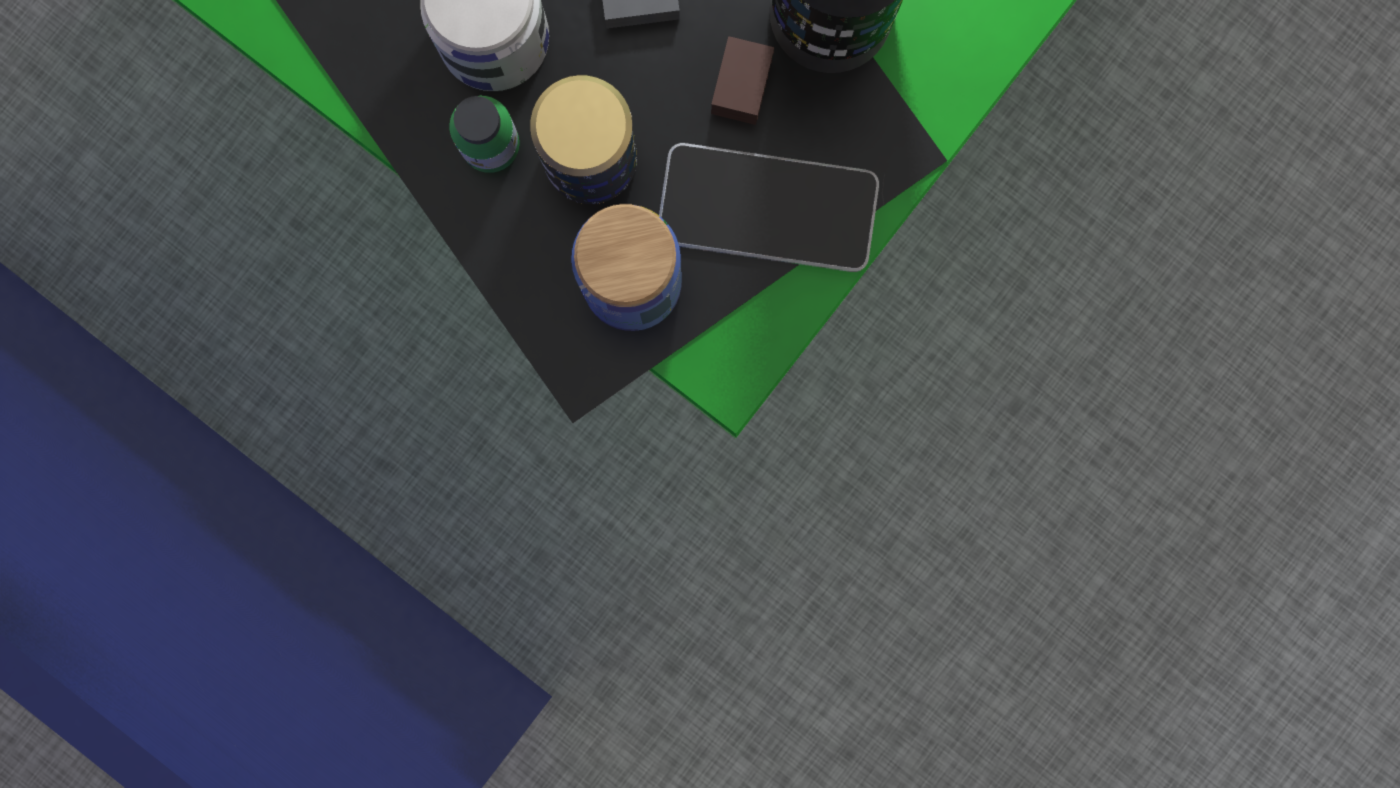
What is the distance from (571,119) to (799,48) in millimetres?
184

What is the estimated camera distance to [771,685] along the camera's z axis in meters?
2.11

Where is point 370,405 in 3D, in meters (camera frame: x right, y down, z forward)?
(-0.360, 0.013, 2.130)

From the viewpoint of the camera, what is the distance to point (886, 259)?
2.14m

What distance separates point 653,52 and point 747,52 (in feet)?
0.24

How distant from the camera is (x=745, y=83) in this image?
134.9cm

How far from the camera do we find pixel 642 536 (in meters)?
2.12

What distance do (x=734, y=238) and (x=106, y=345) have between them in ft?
3.35

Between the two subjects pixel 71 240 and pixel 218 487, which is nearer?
pixel 218 487

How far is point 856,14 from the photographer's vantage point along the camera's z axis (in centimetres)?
122.2

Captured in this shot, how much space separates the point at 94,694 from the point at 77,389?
83.8 cm

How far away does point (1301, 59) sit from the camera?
2158 millimetres

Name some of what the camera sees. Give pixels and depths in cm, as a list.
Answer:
- jar (628,266): 122.4 cm
- bottle (484,133): 129.3 cm

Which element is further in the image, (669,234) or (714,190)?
(714,190)

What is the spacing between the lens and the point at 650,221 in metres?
1.23

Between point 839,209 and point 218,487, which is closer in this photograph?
point 839,209

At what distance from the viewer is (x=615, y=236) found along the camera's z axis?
4.021 ft

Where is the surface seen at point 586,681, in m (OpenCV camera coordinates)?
(-0.123, 0.312, 2.113)
